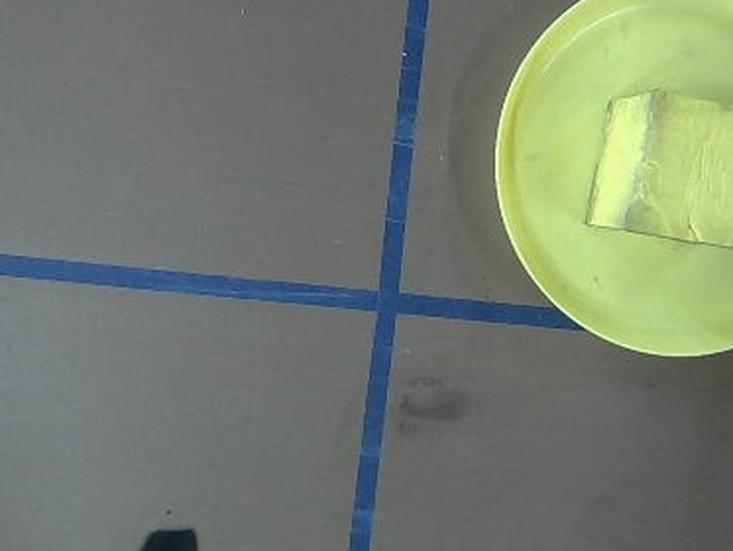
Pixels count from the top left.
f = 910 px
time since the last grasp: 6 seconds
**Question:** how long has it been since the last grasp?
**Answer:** 6 seconds

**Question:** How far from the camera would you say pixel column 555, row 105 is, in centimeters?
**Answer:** 43.4 centimetres

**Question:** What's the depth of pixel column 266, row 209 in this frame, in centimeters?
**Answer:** 43.4 centimetres

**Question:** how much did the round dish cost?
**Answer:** can't tell from the photo

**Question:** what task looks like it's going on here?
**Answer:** it looks like a robot pick-and-place task, either putting a block in a dish or taking it out.

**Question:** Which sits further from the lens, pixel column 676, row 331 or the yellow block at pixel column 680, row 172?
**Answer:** pixel column 676, row 331

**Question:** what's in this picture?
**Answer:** a yellow block sits in a round yellow-green dish on a grayish-brown surface marked with crossing strips of blue tape, with a small dark shape at the bottom edge.

